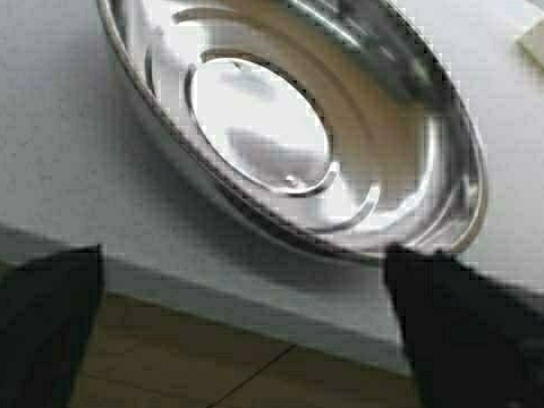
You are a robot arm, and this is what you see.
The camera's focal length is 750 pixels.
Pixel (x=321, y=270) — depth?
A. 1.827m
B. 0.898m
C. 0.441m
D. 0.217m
C
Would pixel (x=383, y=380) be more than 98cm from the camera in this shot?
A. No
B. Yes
A
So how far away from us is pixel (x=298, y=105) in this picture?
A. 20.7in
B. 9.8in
A
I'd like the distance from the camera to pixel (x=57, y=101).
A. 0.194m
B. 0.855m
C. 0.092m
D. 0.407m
D
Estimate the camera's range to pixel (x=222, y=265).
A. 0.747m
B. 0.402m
B
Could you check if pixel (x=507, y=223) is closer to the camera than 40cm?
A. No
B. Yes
A
